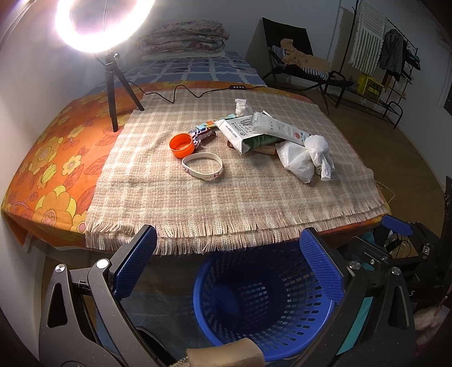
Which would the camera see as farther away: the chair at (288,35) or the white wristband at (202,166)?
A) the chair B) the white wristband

A

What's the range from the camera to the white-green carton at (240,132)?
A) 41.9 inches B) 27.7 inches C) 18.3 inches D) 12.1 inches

D

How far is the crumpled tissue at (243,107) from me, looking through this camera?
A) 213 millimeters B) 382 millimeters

B

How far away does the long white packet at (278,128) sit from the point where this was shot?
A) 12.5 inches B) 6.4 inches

A

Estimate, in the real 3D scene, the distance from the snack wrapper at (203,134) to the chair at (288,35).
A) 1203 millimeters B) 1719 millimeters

B

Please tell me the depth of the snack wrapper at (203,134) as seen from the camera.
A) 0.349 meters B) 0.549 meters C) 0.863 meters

A

